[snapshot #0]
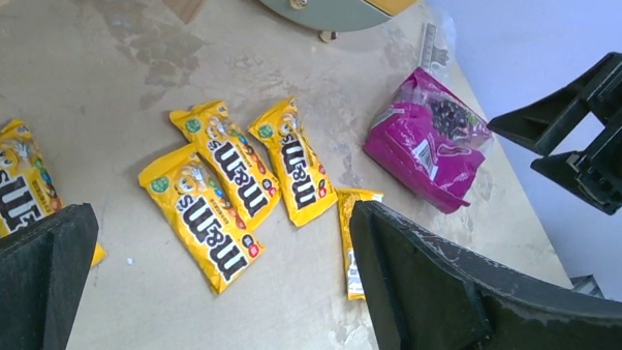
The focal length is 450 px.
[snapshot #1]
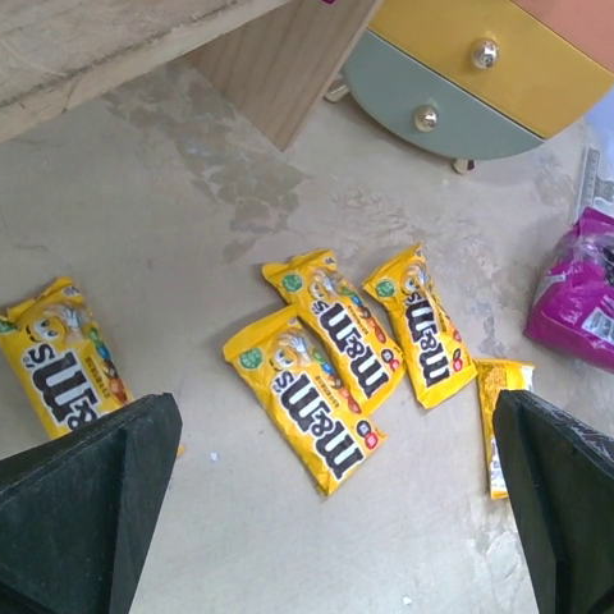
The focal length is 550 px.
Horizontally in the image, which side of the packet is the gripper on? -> Left
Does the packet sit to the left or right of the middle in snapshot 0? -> Left
